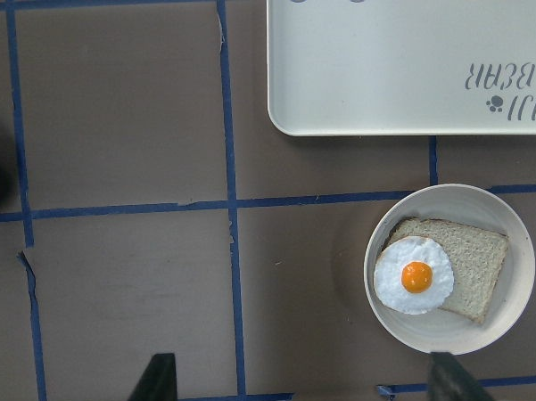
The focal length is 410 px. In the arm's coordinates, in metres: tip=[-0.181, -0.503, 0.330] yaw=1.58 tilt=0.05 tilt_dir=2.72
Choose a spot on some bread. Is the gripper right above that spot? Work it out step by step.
Bread: pixel (476, 251)
Going straight down, the gripper lands at: (271, 246)
Gap right in the picture ≈ 0.239 m
Gap up in the picture ≈ -0.008 m
Picture right, in the arm's axes = (cos(yaw), sin(yaw)) = (cos(1.58), sin(1.58)) = (-0.009, 1.000)
Picture up, in the arm's axes = (-sin(yaw), cos(yaw)) = (-1.000, -0.009)
Move = gap right * picture right + gap up * picture up = 0.239 * (-0.009, 1.000) + (-0.008) * (-1.000, -0.009) = (0.006, 0.239) m
Target = tip + move = (-0.181, -0.503) + (0.006, 0.239) = (-0.175, -0.264) m
Distance to move = sqrt(0.006^2 + 0.239^2) = 0.239 m
Lined up (within 0.02 m)? 0.239 >= 0.02, so no
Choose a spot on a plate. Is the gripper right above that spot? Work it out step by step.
Plate: pixel (437, 330)
Going straight down, the gripper lands at: (271, 246)
Gap right in the picture ≈ 0.198 m
Gap up in the picture ≈ -0.104 m
Picture right, in the arm's axes = (cos(yaw), sin(yaw)) = (cos(1.58), sin(1.58)) = (-0.009, 1.000)
Picture up, in the arm's axes = (-sin(yaw), cos(yaw)) = (-1.000, -0.009)
Move = gap right * picture right + gap up * picture up = 0.198 * (-0.009, 1.000) + (-0.104) * (-1.000, -0.009) = (0.102, 0.199) m
Target = tip + move = (-0.181, -0.503) + (0.102, 0.199) = (-0.079, -0.304) m
Distance to move = sqrt(0.102^2 + 0.199^2) = 0.224 m
Lined up (within 0.02 m)? 0.224 >= 0.02, so no
